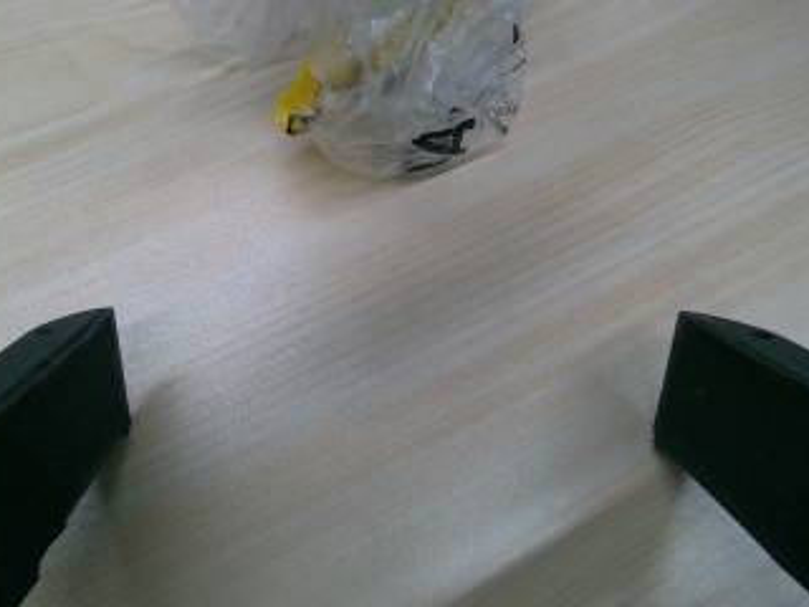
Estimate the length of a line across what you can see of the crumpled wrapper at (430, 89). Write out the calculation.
True span ≈ 5.0 cm
Edge pixels: (286, 89), (522, 89)
Apparent span = 522 - 286 = 236 px
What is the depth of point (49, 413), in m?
0.067
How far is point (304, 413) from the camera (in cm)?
9.7
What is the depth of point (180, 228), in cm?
11.5
